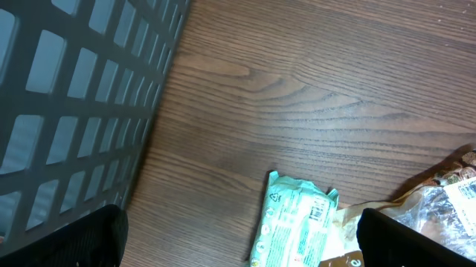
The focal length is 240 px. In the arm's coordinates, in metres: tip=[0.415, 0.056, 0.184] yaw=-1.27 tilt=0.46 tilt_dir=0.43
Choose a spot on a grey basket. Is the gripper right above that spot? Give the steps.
Grey basket: at (88, 49)
Going straight down, the gripper lands at: (248, 162)
Error right in the picture: about -0.078 m
Error up in the picture: about 0.076 m
Picture right, in the arm's axes = (cos(yaw), sin(yaw)) = (cos(-1.27), sin(-1.27)) = (0.296, -0.955)
Picture up, in the arm's axes = (-sin(yaw), cos(yaw)) = (0.955, 0.296)
Move = error right * picture right + error up * picture up = -0.078 * (0.296, -0.955) + 0.076 * (0.955, 0.296) = (0.049, 0.097) m
Target = tip + move = (0.415, 0.056) + (0.049, 0.097) = (0.464, 0.153) m
Length of the move = sqrt(0.049^2 + 0.097^2) = 0.109 m
Lined up (within 0.02 m)? 0.109 >= 0.02, so no
